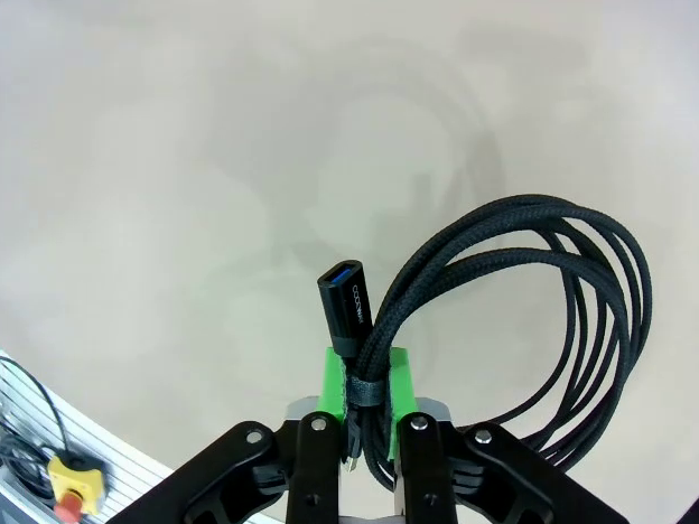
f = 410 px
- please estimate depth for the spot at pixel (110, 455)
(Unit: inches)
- 18.0 in
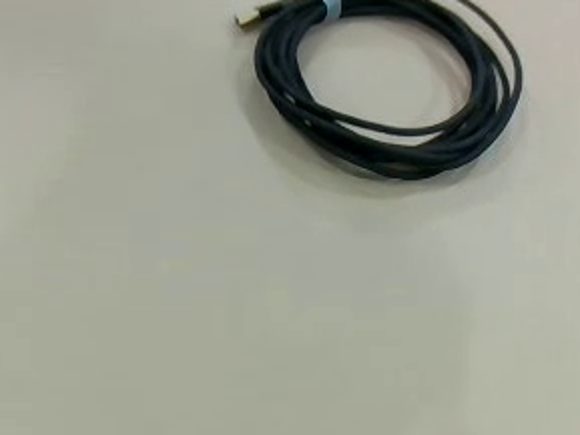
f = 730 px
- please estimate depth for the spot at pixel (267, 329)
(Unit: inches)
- 12.4 in
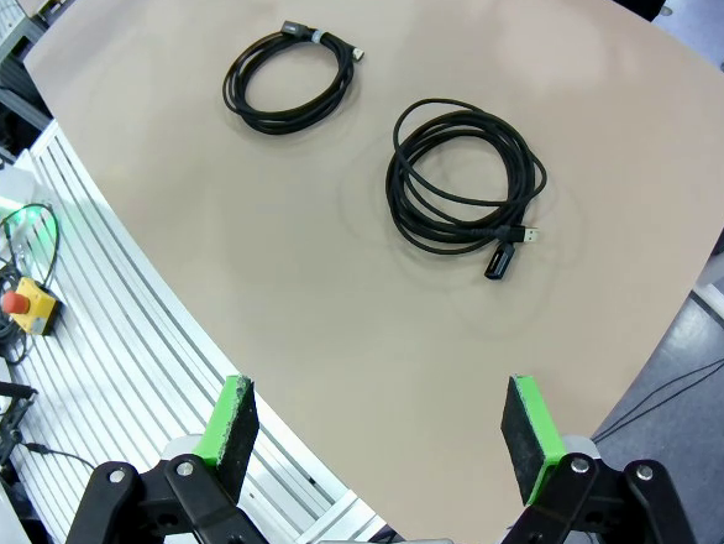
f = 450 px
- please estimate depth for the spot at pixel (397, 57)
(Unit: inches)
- 17.9 in
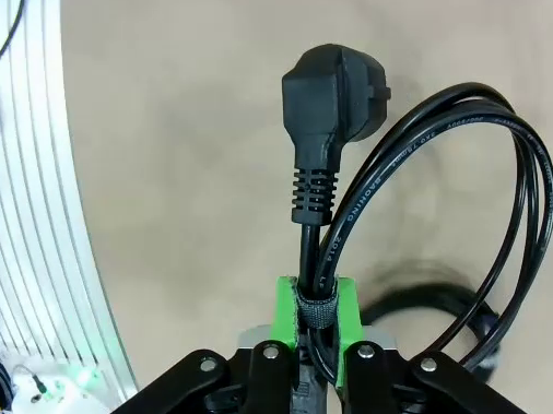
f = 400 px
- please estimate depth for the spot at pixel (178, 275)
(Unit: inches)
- 11.5 in
